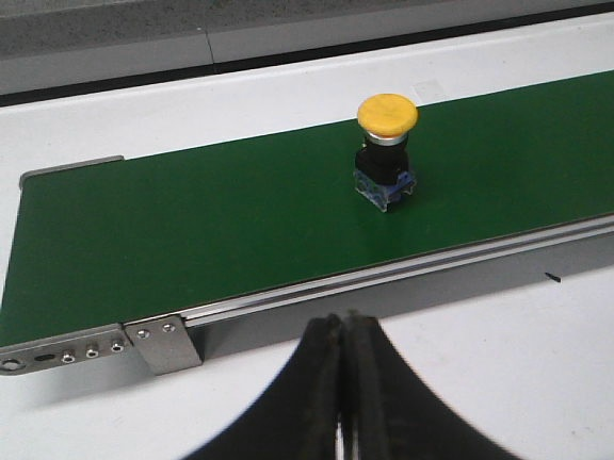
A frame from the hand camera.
<question>At what distance from the camera does the yellow button located at 385,114 appear in centimeters?</question>
<answer>about 32.4 cm</answer>
<question>Any idea how wide the yellow button located at 385,114 is in centimeters?</question>
<answer>about 3.7 cm</answer>
<question>How far is the green conveyor belt located at 129,240 from where the picture was taken in centimeters?</question>
<answer>about 36.1 cm</answer>
